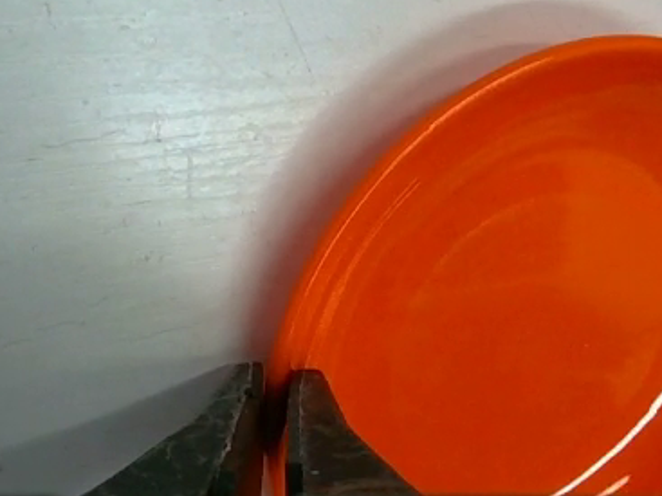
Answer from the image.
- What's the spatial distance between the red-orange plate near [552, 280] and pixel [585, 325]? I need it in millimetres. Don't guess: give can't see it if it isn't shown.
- I'd say 21 millimeters.
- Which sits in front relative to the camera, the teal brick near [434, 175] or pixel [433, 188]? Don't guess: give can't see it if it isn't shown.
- can't see it
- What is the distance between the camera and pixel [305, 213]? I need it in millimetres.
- Approximately 145 millimeters.
